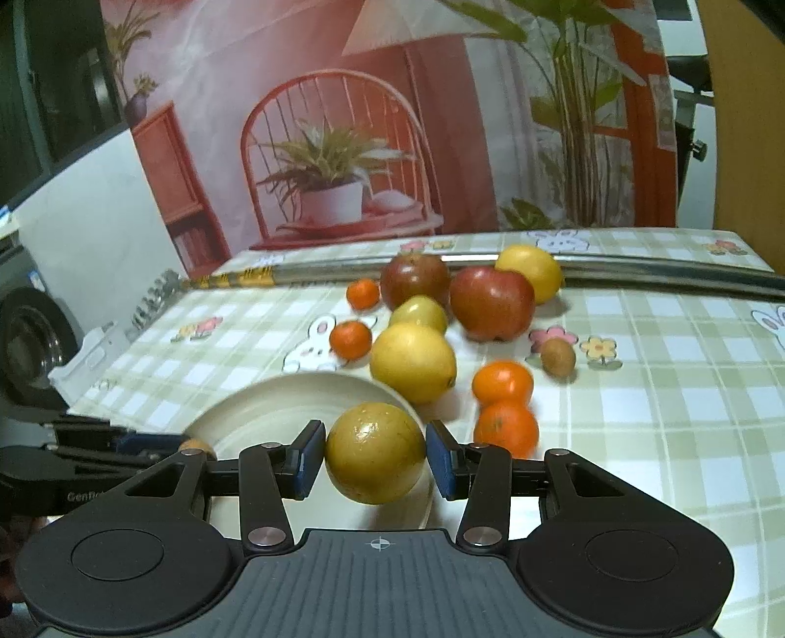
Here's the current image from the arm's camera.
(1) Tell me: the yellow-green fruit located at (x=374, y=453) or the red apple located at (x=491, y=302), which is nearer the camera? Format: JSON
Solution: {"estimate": "yellow-green fruit"}
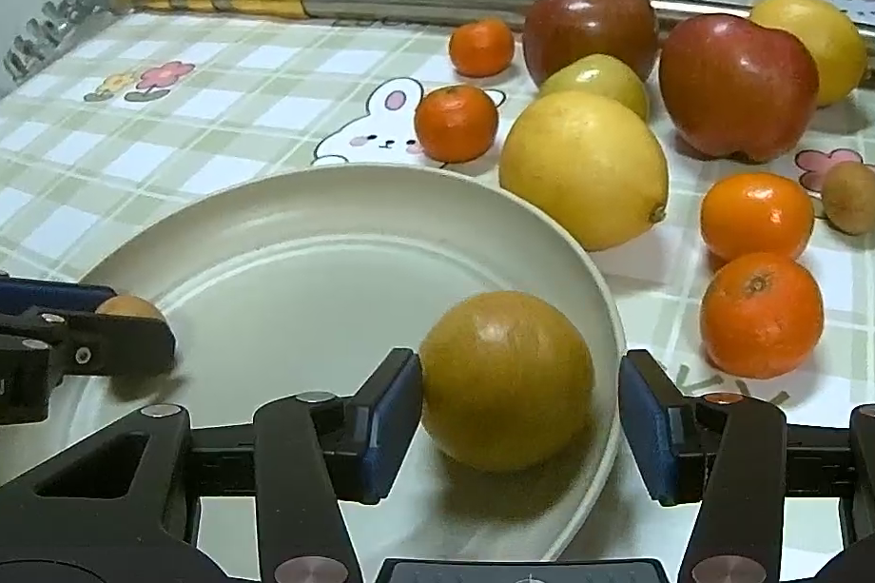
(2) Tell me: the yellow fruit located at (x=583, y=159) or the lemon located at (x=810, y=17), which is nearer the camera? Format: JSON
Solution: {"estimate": "yellow fruit"}
